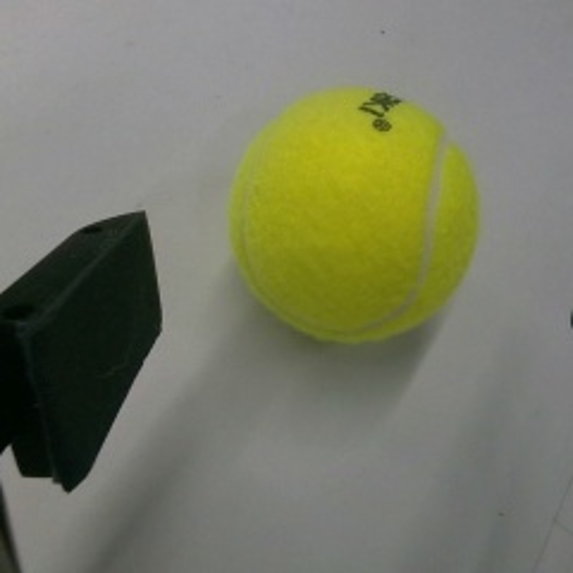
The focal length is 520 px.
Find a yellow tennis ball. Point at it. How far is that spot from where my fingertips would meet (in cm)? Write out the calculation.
Where the fingertips would meet: pixel (356, 264), depth ≈ 10.8 cm
Yellow tennis ball: pixel (354, 213), depth ≈ 11.2 cm
Ahead = object depth - fingertip depth = 11.2 - 10.8 = 0.4 cm
Right of the fingertips ≈ 0.0 cm
Down from the fingertips ≈ -1.1 cm
Straight-line distance = √(ahead² + right² + down²) = √(0.4² + 0.0² + (-1.1)²) = 1.2 cm
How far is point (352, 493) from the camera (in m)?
0.144
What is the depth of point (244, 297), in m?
0.162
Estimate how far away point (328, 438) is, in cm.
14.9
